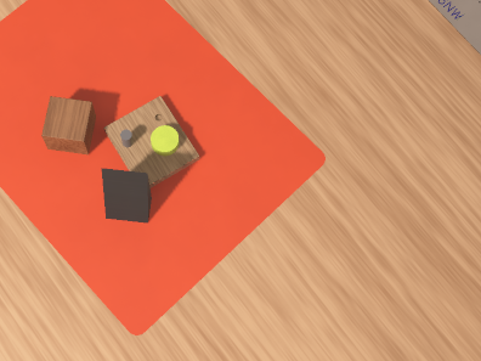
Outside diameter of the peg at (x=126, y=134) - 0.011 meters
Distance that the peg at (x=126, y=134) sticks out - 0.022 meters
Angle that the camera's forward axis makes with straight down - 17 degrees
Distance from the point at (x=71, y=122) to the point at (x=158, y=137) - 0.088 meters
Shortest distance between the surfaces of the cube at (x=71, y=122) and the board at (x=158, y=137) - 0.011 meters
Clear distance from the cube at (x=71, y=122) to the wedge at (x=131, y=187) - 0.046 meters
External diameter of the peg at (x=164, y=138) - 0.028 meters
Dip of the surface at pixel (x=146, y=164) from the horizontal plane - 0 degrees
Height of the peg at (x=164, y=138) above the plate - 0.013 meters
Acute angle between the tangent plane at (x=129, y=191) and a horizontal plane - 73 degrees
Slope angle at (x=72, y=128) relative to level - 0 degrees
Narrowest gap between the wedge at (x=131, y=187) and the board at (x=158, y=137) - 0.005 meters
